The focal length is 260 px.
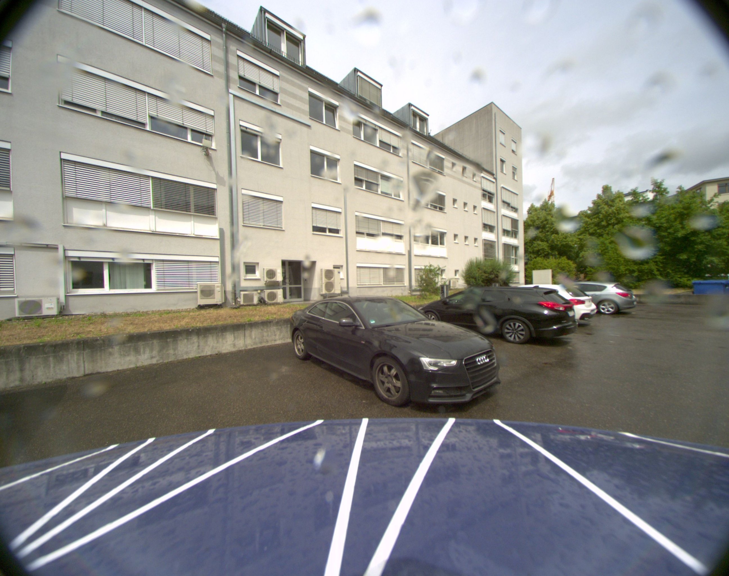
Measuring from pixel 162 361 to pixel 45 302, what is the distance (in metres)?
6.21

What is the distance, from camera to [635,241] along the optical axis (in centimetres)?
2173

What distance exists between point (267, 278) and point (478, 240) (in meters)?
20.3

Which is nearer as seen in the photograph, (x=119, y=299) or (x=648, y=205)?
(x=119, y=299)

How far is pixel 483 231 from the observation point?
24.8m

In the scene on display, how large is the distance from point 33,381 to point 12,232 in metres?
6.54

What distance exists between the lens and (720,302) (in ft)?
39.7

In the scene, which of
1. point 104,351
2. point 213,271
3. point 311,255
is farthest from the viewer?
point 311,255

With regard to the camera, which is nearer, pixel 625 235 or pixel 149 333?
pixel 149 333

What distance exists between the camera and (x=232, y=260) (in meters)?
11.0

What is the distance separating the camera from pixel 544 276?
61.0ft

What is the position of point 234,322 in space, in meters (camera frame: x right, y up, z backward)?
(-3.77, -0.91, -7.34)

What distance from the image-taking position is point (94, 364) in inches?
185

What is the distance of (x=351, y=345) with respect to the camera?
155 inches

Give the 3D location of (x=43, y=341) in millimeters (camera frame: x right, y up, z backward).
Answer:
(-6665, -1046, -5297)

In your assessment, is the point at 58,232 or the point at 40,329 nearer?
the point at 40,329

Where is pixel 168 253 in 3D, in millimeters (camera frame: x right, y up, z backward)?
(-7456, 1419, -9693)

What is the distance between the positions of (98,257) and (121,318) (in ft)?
7.30

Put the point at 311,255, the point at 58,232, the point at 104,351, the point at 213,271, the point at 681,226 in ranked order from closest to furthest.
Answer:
the point at 104,351 < the point at 58,232 < the point at 213,271 < the point at 311,255 < the point at 681,226

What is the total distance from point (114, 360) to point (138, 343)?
440mm

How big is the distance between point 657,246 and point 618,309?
14401 millimetres

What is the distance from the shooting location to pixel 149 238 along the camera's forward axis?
9367 millimetres

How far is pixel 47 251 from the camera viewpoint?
7817 millimetres
